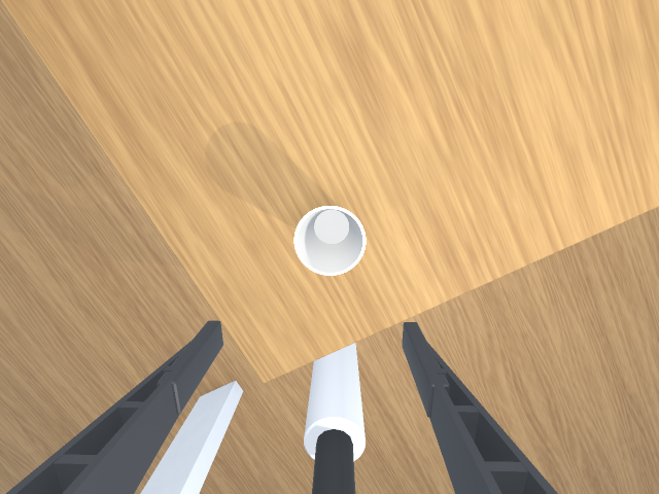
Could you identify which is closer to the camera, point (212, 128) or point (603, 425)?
point (212, 128)

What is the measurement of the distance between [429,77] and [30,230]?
153.4 centimetres

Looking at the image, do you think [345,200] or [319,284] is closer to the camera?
[345,200]

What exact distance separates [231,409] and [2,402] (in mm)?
1151

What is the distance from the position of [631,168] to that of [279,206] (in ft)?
1.34

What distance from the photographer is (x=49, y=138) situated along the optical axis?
3.464 feet

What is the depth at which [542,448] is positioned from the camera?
4.390ft

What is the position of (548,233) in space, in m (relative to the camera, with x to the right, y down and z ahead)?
(0.266, -0.017, 0.354)

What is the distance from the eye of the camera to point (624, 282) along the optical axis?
3.698ft

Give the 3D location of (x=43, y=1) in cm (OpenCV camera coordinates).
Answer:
(-30.2, -26.0, 30.8)

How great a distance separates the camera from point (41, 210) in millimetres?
1125

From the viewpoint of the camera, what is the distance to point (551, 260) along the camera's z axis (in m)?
1.11

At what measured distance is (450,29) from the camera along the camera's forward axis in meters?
0.30

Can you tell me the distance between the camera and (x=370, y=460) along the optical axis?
4.550 feet

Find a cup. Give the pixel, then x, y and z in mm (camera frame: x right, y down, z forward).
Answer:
[330, 240], at (1, -8, 360)

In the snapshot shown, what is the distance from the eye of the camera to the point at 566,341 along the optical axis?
1198 mm

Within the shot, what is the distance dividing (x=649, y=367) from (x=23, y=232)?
2604 mm
